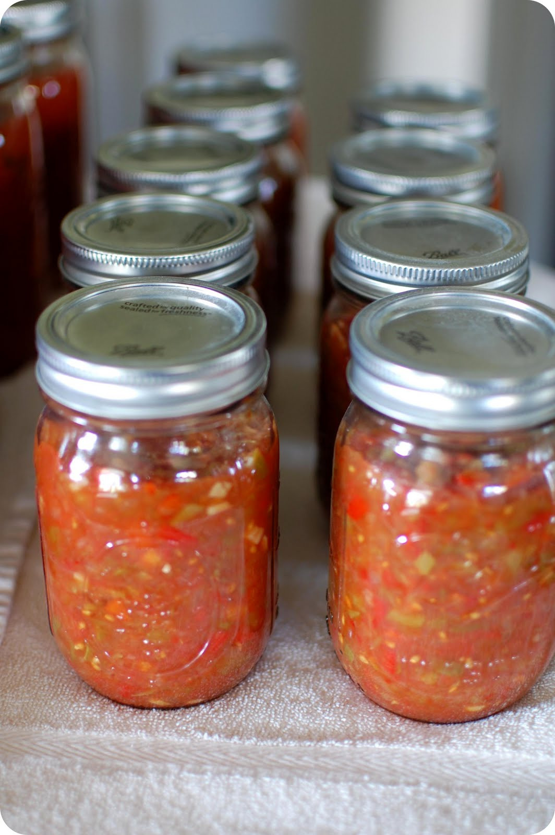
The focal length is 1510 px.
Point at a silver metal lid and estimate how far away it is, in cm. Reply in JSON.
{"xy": [151, 350], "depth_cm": 47.5}
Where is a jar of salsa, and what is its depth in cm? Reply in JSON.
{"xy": [155, 488], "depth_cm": 46.6}
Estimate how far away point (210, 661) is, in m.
0.500
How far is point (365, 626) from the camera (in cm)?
49.8
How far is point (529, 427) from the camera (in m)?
0.460
